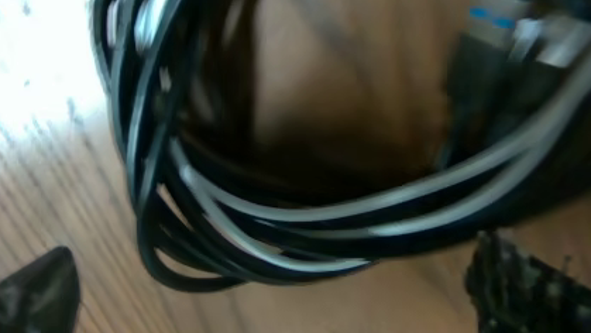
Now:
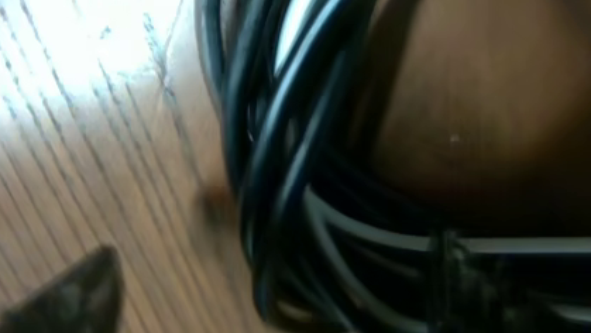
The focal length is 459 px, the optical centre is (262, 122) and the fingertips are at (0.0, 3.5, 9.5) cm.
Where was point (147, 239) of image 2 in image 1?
[77, 234]
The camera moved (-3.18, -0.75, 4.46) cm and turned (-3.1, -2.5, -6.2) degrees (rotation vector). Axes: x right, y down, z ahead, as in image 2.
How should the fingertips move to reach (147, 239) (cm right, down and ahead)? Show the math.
Match in image 1: (77, 234)
Lens distortion: small
Corrected for the turn = (77, 234) rotated by (3.1, 2.5, 6.2) degrees = (92, 188)
Disparity in x = 92 - 147 = -55 px
Pixels from centre = 92 - 262 = -170 px
Depth = (focal length * move right - pixels from centre * move ahead) / disparity = (459 * (-3.18) - (-170) * 4.46) / (-55) = (-1459.62 - (-758.2)) / (-55) = -701.42 / (-55) = 12.8 cm
Right of the camera = (x - centre x) * depth / focal length = (147 - 262) * 12.8 / 459 = -3.2 cm
Down from the camera = (y - centre y) * depth / focal length = (239 - 122) * 12.8 / 459 = 3.3 cm
Offset = (right, down, depth) - fingertips = (-3.2, 3.3, 12.8) - (0.0, 3.5, 9.5) = (-3.2, -0.2, 3.3) cm
If I closed now, would that point be between the fingertips? no
